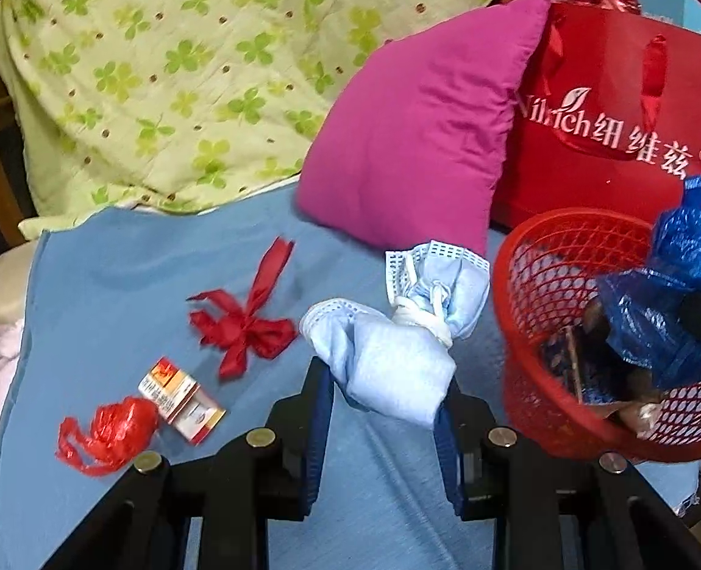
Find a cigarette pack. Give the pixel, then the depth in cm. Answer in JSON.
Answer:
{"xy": [181, 399], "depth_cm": 30.8}

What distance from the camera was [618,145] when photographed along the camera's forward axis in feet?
1.04

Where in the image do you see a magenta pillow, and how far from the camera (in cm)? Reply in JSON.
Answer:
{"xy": [425, 139], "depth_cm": 39.0}

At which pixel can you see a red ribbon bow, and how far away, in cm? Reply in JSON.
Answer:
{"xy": [245, 322], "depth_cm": 39.6}

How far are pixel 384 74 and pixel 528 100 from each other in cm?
20.3

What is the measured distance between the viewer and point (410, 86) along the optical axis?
0.41 m

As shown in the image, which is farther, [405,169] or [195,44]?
[195,44]

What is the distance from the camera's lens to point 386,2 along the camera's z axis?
591 millimetres

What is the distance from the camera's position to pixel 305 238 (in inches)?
21.93

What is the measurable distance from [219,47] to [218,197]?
42.2 centimetres

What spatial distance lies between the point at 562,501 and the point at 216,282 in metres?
0.51

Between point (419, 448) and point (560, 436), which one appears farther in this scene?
point (419, 448)

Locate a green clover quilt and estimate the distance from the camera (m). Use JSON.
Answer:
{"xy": [230, 24], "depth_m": 0.764}

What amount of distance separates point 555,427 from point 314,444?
190 mm

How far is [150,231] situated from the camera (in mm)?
630

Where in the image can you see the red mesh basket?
[534, 268]

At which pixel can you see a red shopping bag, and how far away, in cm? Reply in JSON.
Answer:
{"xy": [620, 121], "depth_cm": 30.6}

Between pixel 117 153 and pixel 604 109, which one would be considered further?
pixel 117 153

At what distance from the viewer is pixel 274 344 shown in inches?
15.39

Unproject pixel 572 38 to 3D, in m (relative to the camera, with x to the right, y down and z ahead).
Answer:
(0.260, -0.294, 0.314)

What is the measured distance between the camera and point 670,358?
126mm

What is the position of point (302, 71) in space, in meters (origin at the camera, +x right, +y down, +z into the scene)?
(-0.132, -0.546, 0.845)

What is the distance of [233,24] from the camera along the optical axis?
2.515 feet
